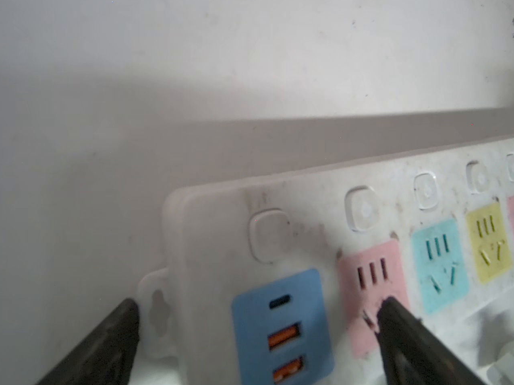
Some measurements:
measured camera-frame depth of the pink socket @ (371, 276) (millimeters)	99
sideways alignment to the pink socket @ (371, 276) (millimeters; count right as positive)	+42
